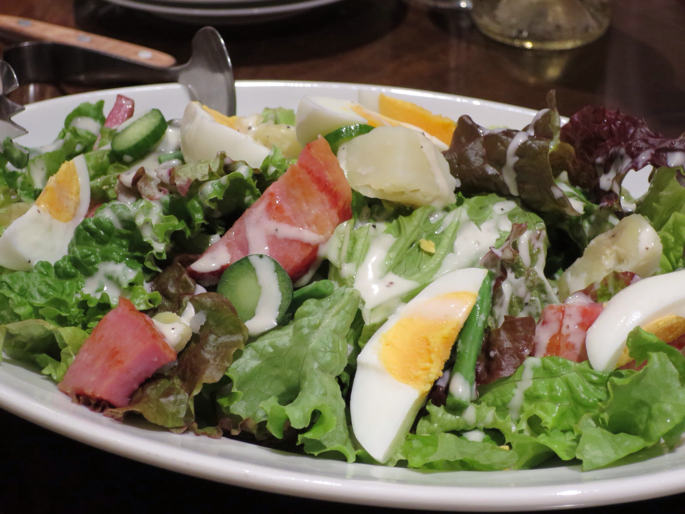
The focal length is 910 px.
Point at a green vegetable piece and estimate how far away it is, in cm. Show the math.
Position in the image: (471, 342)
Edges: (455, 409), (489, 272)
Size in the image = sqrt((489 - 455)^2 + (409 - 272)^2) = 141 px
True size: about 4.1 cm
Distance = focal length * true size / size in the image = 910 * 4.1 / 141 = 26.5 cm
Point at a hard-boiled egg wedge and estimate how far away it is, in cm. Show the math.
Position in the image: (409, 360)
Edges: (361, 443), (466, 268)
Size in the image = sqrt((466 - 361)^2 + (443 - 268)^2) = 204 px
True size: about 5.7 cm
Distance = focal length * true size / size in the image = 910 * 5.7 / 204 = 25.4 cm
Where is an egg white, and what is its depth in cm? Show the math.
Position in the image: (385, 391)
Edges: (362, 445), (447, 273)
Size in the image = sqrt((447 - 362)^2 + (445 - 273)^2) = 192 px
True size: about 5.2 cm
Distance = focal length * true size / size in the image = 910 * 5.2 / 192 = 24.6 cm
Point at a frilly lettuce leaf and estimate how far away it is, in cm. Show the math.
Position in the image: (409, 254)
Edges: (329, 277), (532, 213)
Size in the image = sqrt((532 - 329)^2 + (277 - 213)^2) = 213 px
True size: about 6.6 cm
Distance = focal length * true size / size in the image = 910 * 6.6 / 213 = 28.2 cm
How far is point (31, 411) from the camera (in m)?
0.229
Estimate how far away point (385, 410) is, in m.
0.248
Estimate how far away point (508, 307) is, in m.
0.278
